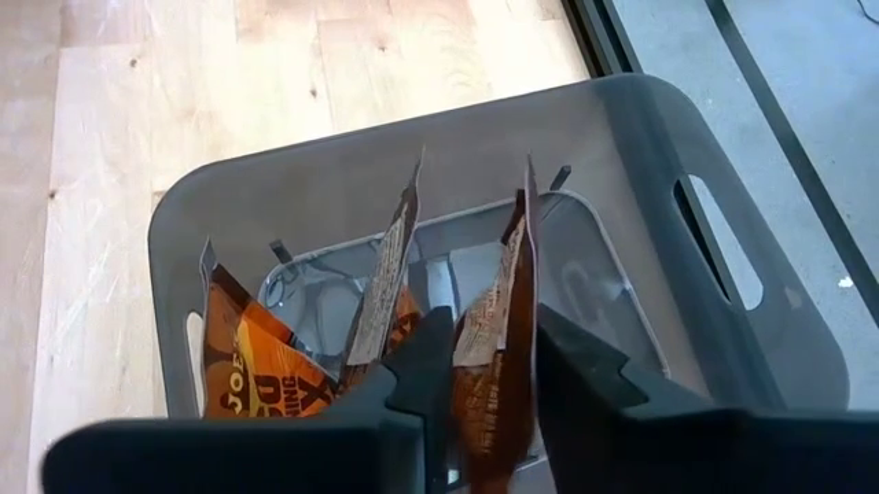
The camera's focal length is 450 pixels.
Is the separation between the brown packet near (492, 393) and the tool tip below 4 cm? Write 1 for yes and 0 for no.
1
